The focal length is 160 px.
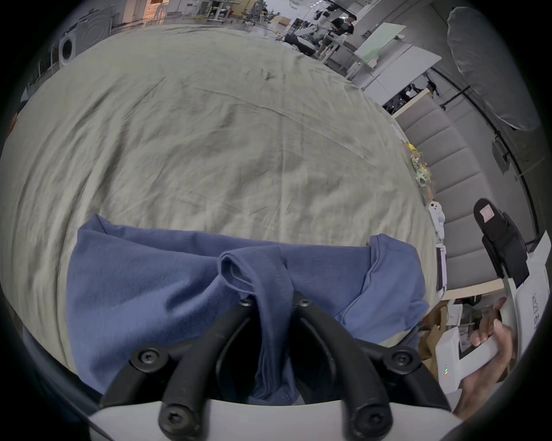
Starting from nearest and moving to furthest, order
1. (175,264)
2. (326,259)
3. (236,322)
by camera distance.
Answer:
(236,322), (175,264), (326,259)

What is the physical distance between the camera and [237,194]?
151 mm

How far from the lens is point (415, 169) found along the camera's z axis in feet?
1.562

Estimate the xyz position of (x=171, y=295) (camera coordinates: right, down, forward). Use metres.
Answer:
(-0.072, 0.051, 0.090)

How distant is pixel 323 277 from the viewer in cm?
15.2

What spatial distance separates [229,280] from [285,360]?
0.221 ft

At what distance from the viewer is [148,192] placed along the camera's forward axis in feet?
0.371

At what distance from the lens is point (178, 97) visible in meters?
0.153

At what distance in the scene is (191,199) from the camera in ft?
0.426

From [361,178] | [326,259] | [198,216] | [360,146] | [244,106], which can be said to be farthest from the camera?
[360,146]

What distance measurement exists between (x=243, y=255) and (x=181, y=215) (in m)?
0.067

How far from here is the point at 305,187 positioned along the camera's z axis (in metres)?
0.192

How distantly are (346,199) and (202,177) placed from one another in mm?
189

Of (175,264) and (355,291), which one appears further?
(355,291)

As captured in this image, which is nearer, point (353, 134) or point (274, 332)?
point (274, 332)

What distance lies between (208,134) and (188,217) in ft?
0.324

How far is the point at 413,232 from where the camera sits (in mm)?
325

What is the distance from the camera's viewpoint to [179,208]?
0.123 meters

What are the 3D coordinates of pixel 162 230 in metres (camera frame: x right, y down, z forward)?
(-0.089, 0.008, 0.108)

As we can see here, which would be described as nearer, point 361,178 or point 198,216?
point 198,216

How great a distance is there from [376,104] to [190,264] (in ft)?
3.774

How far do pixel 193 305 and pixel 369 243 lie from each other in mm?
234

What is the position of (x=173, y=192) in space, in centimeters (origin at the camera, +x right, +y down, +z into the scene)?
(-9.0, -2.5, 12.4)
